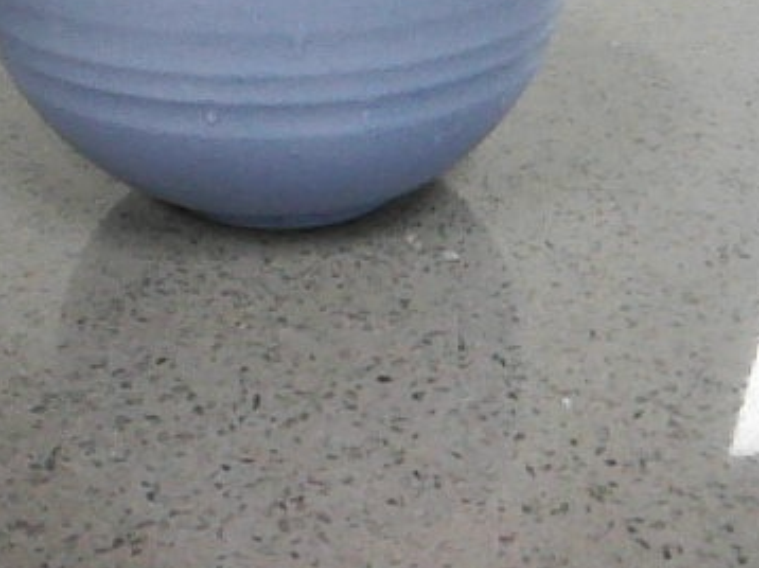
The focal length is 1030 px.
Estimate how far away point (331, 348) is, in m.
0.220
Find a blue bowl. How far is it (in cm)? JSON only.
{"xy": [268, 56], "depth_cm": 19.5}
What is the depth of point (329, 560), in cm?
17.2
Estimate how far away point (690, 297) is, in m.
0.237
